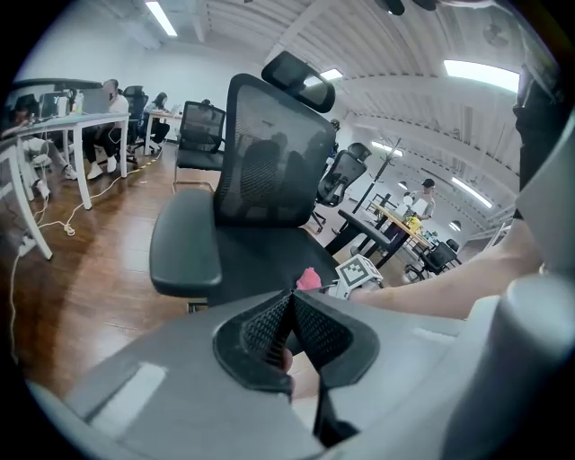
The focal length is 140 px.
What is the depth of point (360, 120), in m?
3.28
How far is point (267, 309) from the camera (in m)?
0.08
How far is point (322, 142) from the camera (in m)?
0.53
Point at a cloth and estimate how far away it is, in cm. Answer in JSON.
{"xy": [307, 279], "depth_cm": 38.2}
